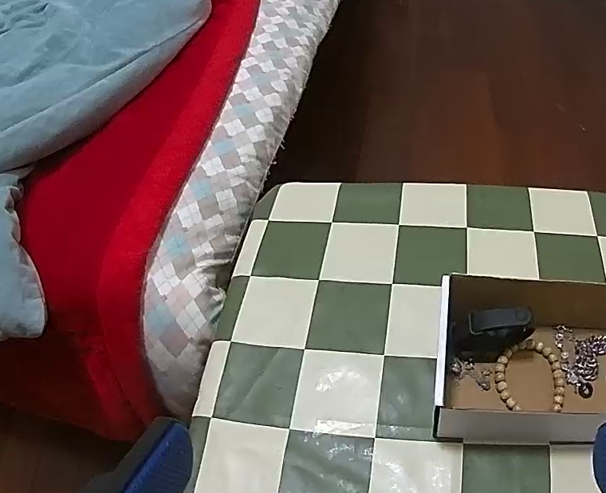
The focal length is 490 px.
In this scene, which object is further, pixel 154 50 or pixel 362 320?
pixel 154 50

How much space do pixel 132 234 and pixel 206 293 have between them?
0.356 feet

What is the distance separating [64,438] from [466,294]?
0.930 meters

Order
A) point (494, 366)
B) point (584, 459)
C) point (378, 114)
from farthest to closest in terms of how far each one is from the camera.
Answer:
point (378, 114), point (494, 366), point (584, 459)

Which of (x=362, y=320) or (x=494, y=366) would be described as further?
(x=362, y=320)

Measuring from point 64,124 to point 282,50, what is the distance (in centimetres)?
41.5

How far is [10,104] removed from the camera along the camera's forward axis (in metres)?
0.596

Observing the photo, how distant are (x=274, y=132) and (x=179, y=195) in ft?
0.704

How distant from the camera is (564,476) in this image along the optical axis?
0.329 m

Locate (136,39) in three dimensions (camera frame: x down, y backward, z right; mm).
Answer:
(-343, -736, -289)

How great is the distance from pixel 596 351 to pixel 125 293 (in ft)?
1.567

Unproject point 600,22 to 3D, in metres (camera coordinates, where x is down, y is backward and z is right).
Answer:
(-1.021, -1.692, 1.250)

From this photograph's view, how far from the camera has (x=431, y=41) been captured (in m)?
1.678

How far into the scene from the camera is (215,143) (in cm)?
66.4

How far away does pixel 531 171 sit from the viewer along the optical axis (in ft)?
3.843

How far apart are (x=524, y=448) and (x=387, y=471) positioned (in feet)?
0.386

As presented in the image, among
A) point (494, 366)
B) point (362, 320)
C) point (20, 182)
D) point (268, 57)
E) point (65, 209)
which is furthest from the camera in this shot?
point (268, 57)

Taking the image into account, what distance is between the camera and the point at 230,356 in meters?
0.467

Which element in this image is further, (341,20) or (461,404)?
(341,20)

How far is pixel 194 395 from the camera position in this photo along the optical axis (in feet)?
1.779

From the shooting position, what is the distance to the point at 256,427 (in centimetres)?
41.6

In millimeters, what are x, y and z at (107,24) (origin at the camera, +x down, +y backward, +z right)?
(-381, -739, -352)

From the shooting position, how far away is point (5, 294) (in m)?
0.470
